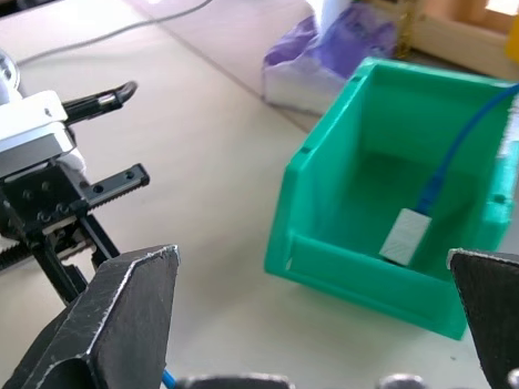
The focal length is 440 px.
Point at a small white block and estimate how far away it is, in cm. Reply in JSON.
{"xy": [407, 232], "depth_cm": 27.9}
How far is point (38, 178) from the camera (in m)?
0.23
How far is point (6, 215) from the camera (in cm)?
22.5
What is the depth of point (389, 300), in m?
0.24
